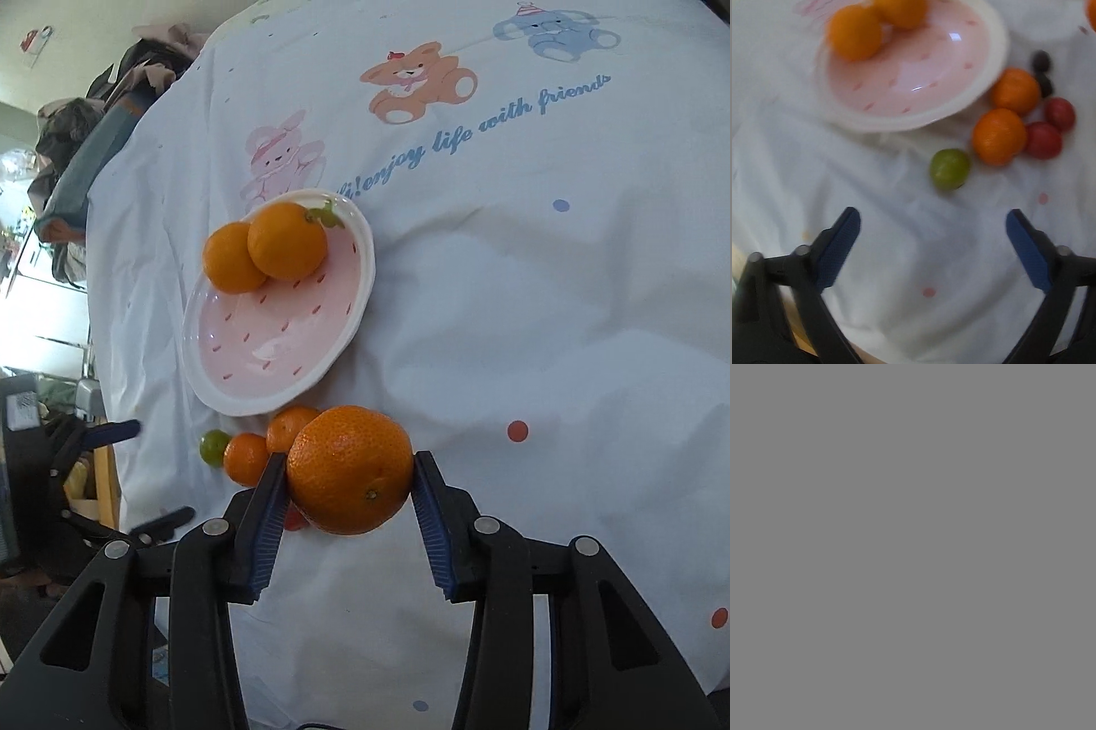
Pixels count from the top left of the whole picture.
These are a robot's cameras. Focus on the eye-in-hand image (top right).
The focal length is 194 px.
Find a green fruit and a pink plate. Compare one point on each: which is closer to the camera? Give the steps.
Green fruit: at (949, 168), depth ≈ 13.9 cm
Pink plate: at (912, 81), depth ≈ 17.3 cm
Depths: 13.9 < 17.3
Closer: green fruit
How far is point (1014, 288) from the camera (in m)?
0.132
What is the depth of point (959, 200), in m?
0.153
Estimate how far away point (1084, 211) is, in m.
0.131
